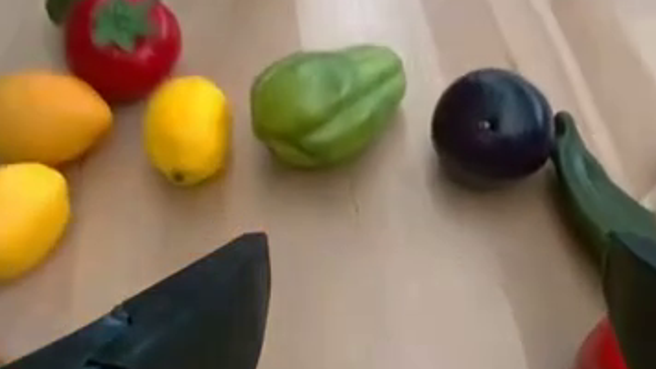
Suppose a pointer is wrongly resting on the tomato at pixel 120,24 instead of the dark fruit at pixel 492,113. To fix it, should it slide right or left in the picture?
Right
Suppose someone pokes the tomato at pixel 120,24 so it slides right in the picture; does it go away from the centre or toward the centre of the frame?
Toward the centre
